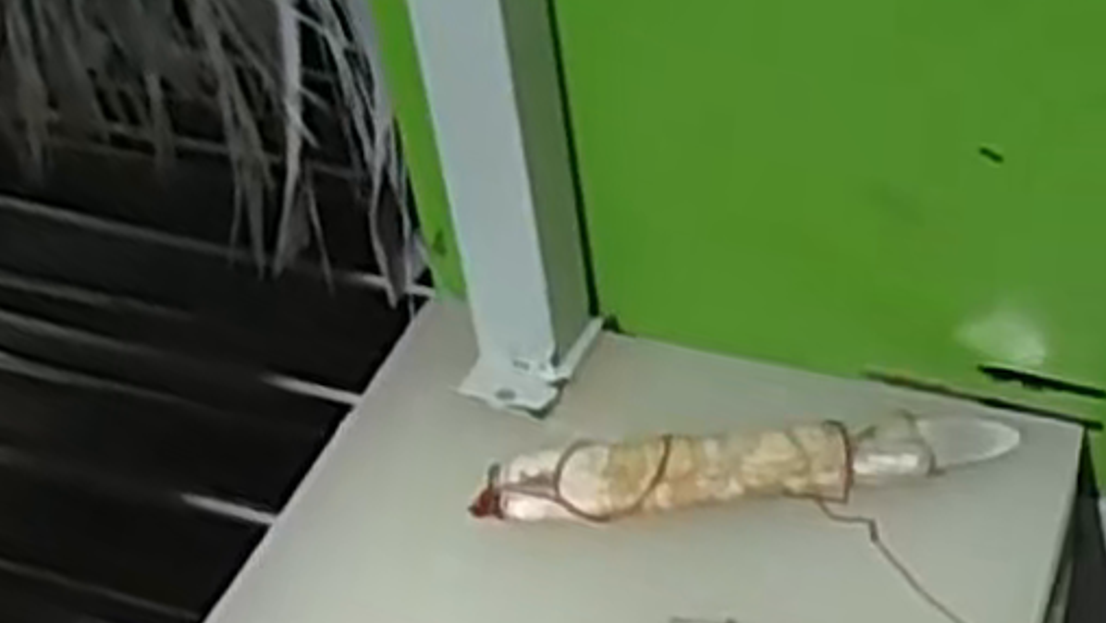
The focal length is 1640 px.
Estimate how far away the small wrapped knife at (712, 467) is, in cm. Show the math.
Edge pixels: (479, 492), (1017, 446)
Real span across the line of sight ≈ 17.0 cm
Span in the image = sqrt((1017 - 479)^2 + (492 - 446)^2) = 540 px
Depth = focal length * real span / span in the image = 1640 * 17.0 / 540 = 51.6 cm
